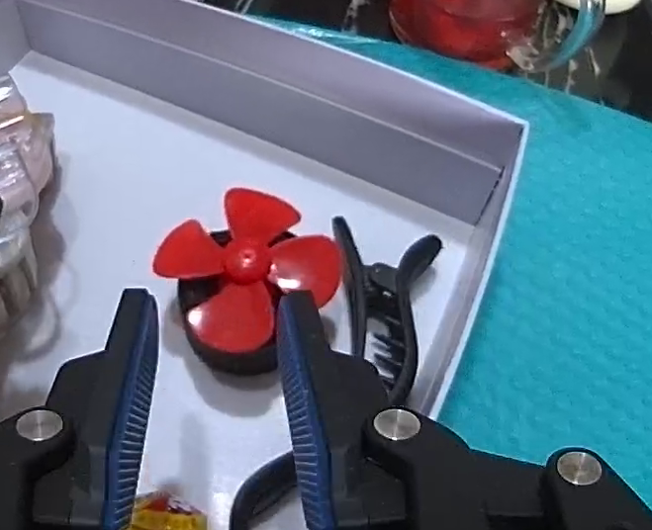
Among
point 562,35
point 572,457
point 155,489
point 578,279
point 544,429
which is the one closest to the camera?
point 572,457

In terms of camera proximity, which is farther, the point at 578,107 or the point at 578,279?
the point at 578,107

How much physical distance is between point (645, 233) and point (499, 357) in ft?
0.275

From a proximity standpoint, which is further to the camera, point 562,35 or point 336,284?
point 562,35

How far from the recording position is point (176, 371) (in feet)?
0.612

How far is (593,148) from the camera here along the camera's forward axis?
24.1 cm

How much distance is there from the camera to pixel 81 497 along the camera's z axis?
0.068m

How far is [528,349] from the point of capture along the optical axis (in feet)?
0.664

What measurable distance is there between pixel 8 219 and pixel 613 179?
0.228 metres

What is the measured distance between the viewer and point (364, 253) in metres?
0.213

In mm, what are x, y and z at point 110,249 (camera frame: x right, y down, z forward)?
(-75, -4, 205)

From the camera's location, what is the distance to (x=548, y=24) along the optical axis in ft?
1.003

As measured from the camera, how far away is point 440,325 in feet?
0.644

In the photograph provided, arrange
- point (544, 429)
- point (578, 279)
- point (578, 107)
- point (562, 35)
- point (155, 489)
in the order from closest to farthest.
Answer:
point (155, 489), point (544, 429), point (578, 279), point (578, 107), point (562, 35)

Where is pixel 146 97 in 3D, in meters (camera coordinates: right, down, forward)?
(-0.074, -0.069, 0.239)

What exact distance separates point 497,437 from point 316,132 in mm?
124

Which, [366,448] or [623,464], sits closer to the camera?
[366,448]

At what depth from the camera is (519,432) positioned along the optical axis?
0.618ft

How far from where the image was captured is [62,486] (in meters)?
0.069

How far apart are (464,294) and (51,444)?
12.5cm

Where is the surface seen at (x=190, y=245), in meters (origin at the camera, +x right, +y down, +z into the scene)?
(-0.040, -0.005, 0.176)

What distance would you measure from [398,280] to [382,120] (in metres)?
0.054

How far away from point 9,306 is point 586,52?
30.4 centimetres
